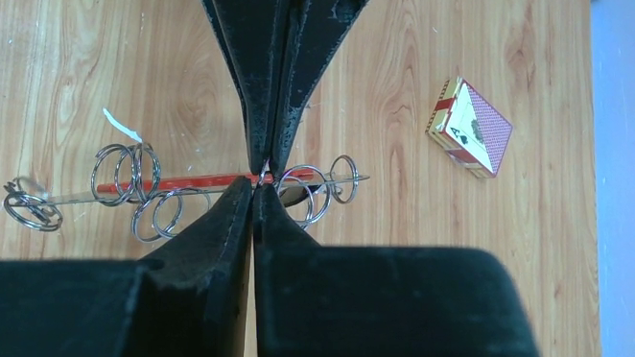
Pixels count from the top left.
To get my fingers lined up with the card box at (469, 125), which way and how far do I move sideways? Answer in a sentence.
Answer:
Laterally, the card box lies away from the gripper tips by 20.5 centimetres to the right.
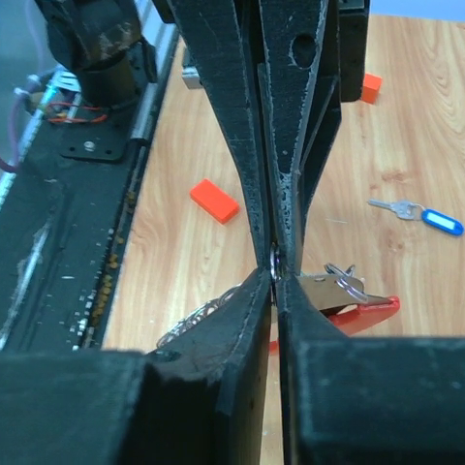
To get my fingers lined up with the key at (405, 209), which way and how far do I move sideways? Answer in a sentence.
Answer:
Laterally, the key at (405, 209) lies away from the gripper tips by 13.2 centimetres to the right.
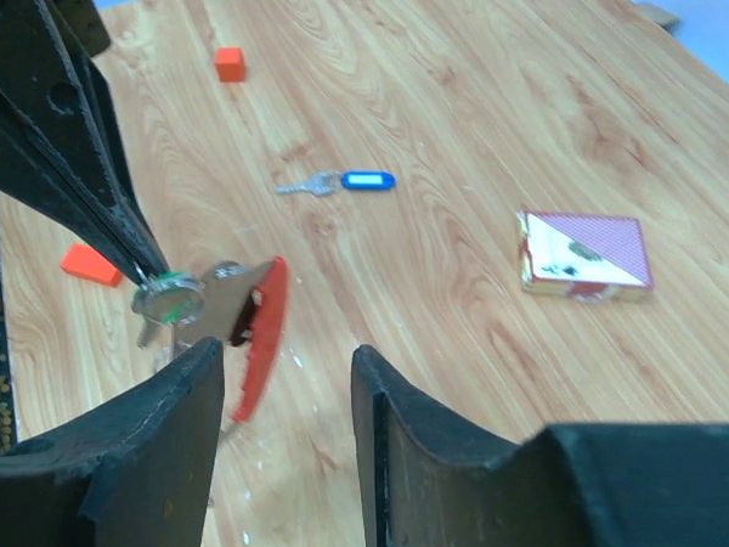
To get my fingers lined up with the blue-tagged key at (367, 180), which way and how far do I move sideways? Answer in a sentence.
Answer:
Laterally, the blue-tagged key at (367, 180) lies away from the gripper tips by 5.9 centimetres to the right.
